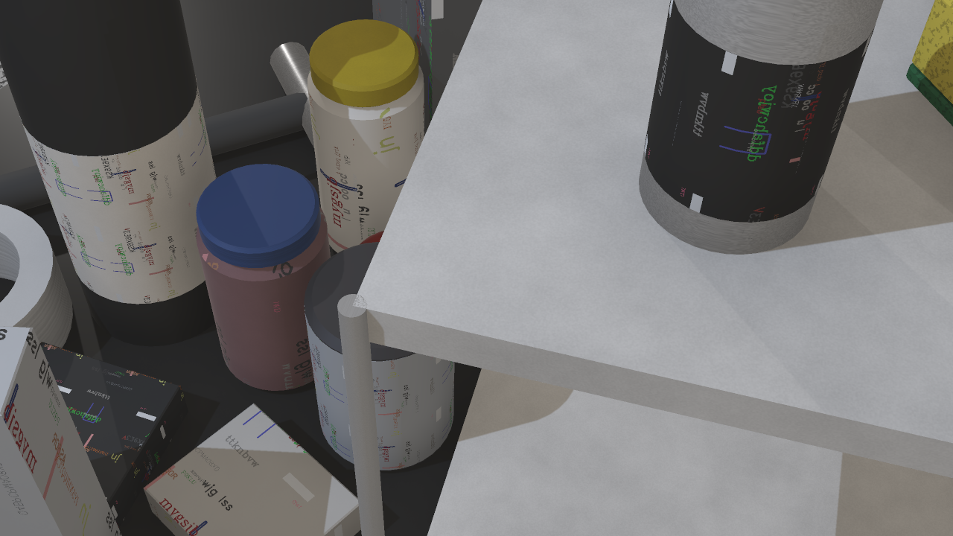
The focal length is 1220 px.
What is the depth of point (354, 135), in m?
0.66
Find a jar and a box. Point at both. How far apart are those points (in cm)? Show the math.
Jar: pixel (262, 269), depth ≈ 60.7 cm
Box: pixel (252, 487), depth ≈ 61.9 cm
Offset across the image ≈ 11.1 cm
Depth offset = 61.9 − 60.7 = 1.2 cm
Total distance = √(offset across the image² + depth offset²) = √(11.1² + 1.2²) = 11.2 cm
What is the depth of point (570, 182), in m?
0.40
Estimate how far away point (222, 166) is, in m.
0.80
